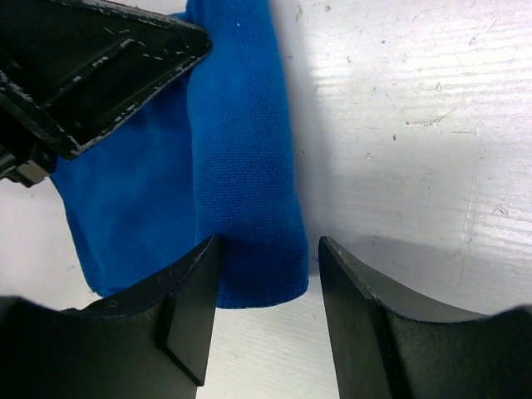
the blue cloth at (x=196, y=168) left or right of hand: left
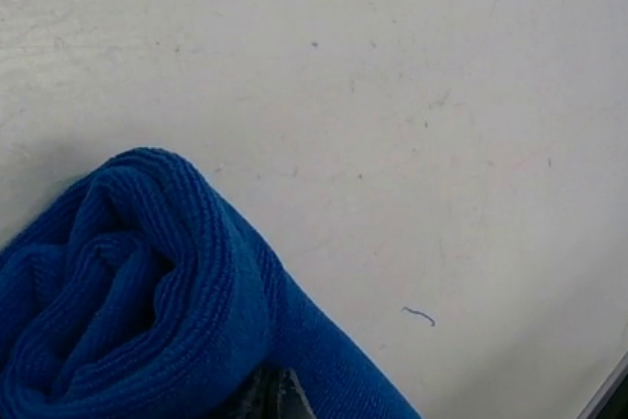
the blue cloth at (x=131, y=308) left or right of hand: left
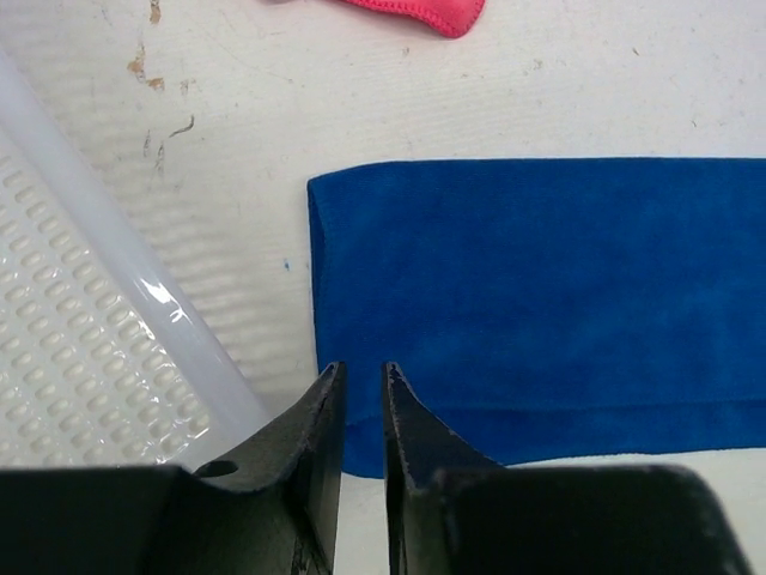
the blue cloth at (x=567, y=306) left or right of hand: right
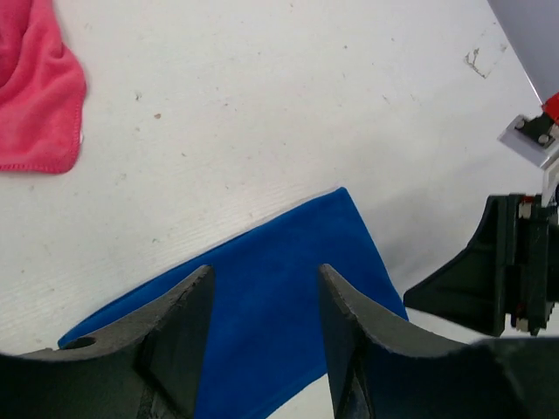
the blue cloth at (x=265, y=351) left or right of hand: left
